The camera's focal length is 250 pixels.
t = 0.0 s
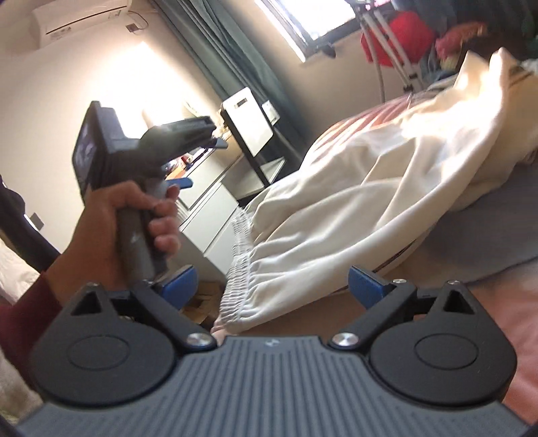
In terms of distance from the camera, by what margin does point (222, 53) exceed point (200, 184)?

approximately 1.3 ft

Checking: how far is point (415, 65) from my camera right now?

approximately 3.3 ft

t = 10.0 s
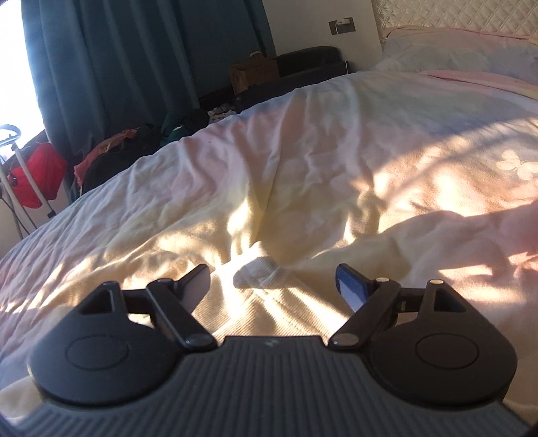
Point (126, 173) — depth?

approximately 1.4 ft

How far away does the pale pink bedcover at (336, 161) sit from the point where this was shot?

approximately 1.0 ft

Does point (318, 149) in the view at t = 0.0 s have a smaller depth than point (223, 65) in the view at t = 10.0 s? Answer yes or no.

yes

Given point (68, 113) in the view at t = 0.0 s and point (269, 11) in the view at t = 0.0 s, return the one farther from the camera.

point (269, 11) in the view at t = 0.0 s

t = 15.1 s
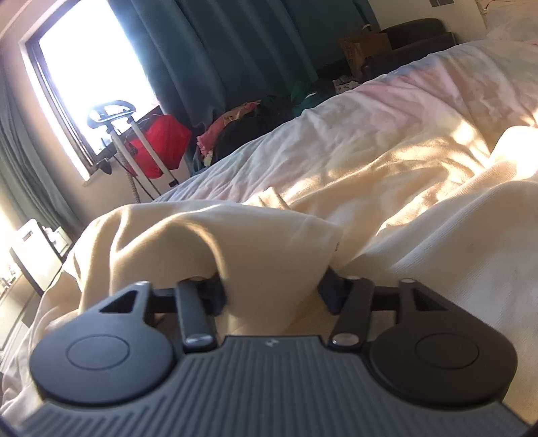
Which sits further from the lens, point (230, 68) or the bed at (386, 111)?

point (230, 68)

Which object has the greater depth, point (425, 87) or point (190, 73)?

point (190, 73)

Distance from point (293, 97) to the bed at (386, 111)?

approximately 2.7 ft

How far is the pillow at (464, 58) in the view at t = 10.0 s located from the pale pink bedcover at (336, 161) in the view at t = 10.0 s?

approximately 2.1 ft

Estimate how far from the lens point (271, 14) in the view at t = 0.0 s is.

approximately 4.7 ft

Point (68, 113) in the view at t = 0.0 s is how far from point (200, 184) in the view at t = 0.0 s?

approximately 3.4 ft

